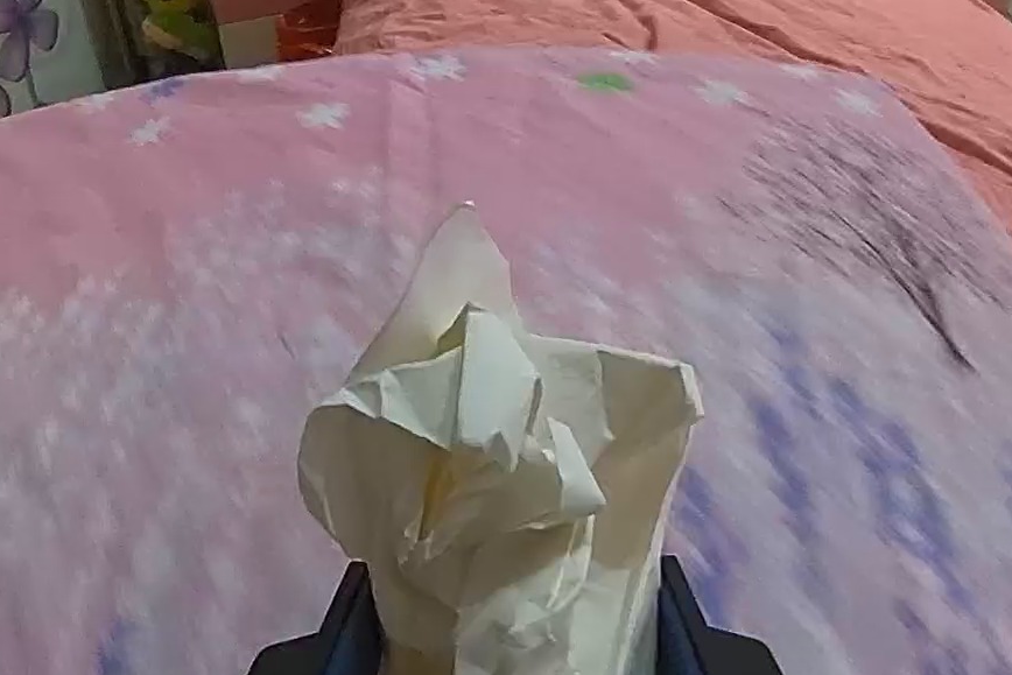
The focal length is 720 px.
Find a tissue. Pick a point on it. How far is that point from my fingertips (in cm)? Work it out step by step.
Where the fingertips would meet: at (522, 601), depth: about 12.9 cm
Tissue: at (494, 466), depth: about 9.2 cm
Forward = object depth - fingertip depth = 9.2 - 12.9 = -3.7 cm
Right of the fingertips: about -0.4 cm
Down from the fingertips: about -2.8 cm
Distance = sqrt(forward^2 + right^2 + down^2) = sqrt((-3.7)^2 + (-0.4)^2 + (-2.8)^2) = 4.7 cm
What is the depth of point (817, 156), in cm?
24.2
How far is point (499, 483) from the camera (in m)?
0.093
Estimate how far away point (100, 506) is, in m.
0.148
